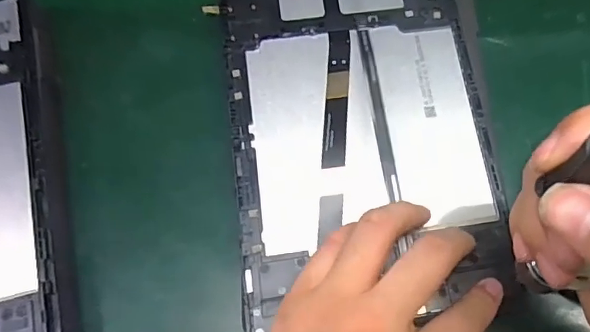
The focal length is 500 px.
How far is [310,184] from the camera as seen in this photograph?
28.8 cm

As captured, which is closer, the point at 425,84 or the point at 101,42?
the point at 425,84

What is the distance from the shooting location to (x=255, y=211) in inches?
11.31

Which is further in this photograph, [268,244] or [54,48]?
[54,48]

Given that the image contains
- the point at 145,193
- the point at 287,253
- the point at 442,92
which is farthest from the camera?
the point at 145,193

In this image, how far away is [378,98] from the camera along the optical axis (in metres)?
0.30

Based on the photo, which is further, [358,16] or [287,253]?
[358,16]

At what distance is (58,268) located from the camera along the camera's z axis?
0.965ft

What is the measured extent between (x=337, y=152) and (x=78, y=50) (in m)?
0.19

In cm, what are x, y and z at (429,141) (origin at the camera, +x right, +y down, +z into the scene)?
(8.2, -1.5, 29.3)

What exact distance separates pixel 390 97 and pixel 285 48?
0.241ft

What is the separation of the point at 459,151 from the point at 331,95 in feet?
0.28

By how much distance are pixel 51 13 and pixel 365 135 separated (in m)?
0.22

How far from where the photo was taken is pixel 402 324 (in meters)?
0.20

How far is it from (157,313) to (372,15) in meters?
0.22

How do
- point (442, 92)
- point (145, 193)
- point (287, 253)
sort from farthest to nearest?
point (145, 193)
point (442, 92)
point (287, 253)

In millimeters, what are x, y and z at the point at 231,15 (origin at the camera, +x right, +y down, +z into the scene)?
(-37, -93, 334)

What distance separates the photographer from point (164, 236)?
0.33 m

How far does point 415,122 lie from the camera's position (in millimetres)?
298

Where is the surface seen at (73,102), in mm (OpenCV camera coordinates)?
(-134, -39, 348)

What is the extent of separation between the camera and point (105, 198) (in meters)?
0.33

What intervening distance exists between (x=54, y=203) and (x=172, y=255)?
69mm

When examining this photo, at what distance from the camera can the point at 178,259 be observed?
1.049 feet
